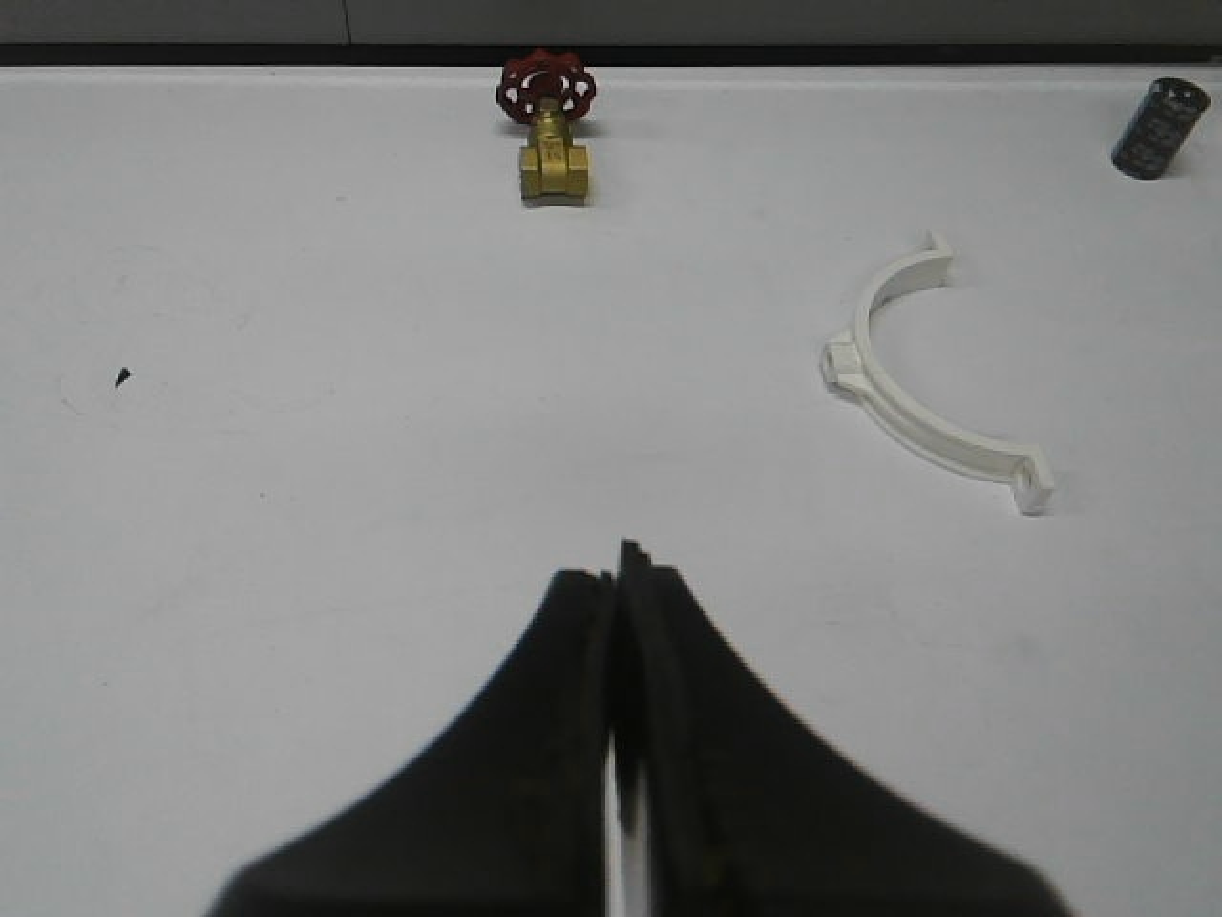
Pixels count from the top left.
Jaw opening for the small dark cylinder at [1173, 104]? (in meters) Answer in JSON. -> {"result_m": 0.028}
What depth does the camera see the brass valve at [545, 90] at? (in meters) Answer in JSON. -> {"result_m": 0.493}
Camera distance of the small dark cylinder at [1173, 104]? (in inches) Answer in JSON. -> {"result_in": 19.2}
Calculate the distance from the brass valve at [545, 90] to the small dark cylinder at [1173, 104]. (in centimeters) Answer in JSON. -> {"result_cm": 32.5}
